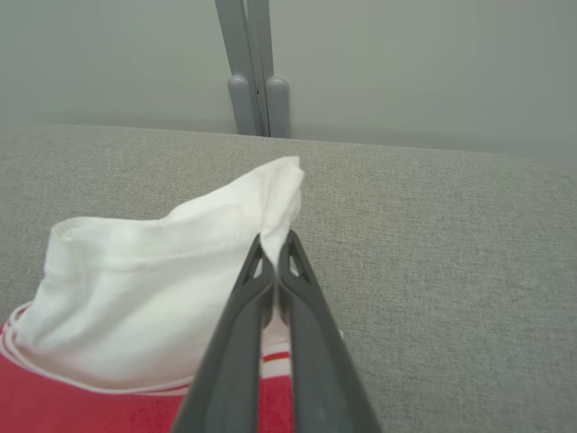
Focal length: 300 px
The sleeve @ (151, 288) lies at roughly 11 cm from the camera.
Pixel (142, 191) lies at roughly 23 cm from the camera.
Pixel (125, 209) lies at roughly 22 cm from the camera.
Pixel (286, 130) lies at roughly 60 cm from the camera.
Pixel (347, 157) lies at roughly 26 cm from the camera.
